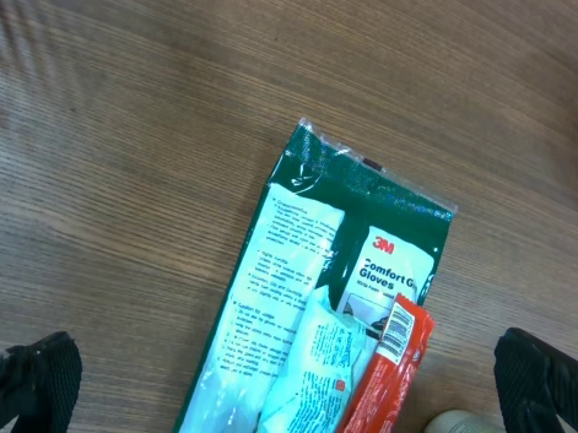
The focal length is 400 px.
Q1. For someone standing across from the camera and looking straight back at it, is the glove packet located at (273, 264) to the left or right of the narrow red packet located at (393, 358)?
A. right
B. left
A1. A

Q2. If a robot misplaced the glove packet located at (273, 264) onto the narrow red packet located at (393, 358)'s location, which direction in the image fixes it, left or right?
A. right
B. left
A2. B

